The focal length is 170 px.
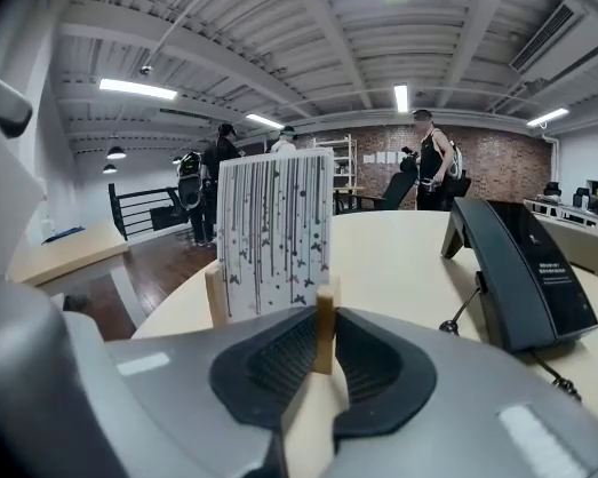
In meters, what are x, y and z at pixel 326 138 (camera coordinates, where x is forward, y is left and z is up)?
(4.175, -0.671, 2.704)

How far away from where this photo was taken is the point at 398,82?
7.042 ft

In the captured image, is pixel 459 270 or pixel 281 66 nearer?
pixel 459 270

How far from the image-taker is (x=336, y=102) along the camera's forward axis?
10.908 feet

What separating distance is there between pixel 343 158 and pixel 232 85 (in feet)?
9.379

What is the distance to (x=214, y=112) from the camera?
3.478 meters

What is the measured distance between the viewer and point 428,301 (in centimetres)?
15.5

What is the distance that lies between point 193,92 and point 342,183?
3921 mm

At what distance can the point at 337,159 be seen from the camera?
12.528 feet

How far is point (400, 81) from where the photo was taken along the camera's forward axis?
2087 millimetres

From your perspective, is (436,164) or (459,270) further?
(436,164)

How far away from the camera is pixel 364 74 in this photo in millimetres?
2134

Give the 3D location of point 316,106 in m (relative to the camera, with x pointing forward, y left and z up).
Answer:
(3.683, -0.321, 3.354)

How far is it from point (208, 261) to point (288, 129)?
1.876m

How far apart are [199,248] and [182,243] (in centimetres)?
60.1

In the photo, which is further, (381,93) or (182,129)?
(182,129)

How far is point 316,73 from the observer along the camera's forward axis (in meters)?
2.290

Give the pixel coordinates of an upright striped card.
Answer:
(273, 234)
